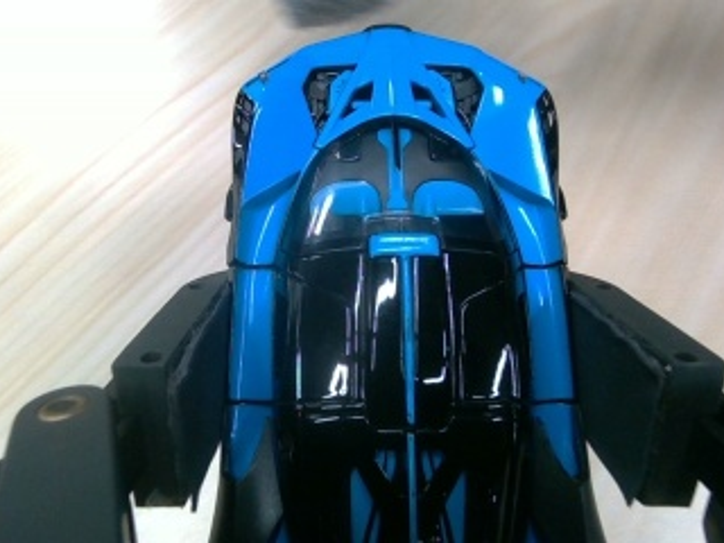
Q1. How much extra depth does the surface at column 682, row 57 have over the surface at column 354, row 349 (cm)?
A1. Approximately 17.2 cm.

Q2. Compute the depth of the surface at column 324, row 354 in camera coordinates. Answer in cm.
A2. Approximately 7.8 cm.

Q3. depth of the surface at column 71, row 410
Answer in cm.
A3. Approximately 6.0 cm.

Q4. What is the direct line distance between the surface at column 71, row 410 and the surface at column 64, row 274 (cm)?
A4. Approximately 14.3 cm.

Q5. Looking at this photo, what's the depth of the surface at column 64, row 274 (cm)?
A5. Approximately 18.0 cm.

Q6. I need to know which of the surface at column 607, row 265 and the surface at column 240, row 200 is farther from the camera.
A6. The surface at column 607, row 265.

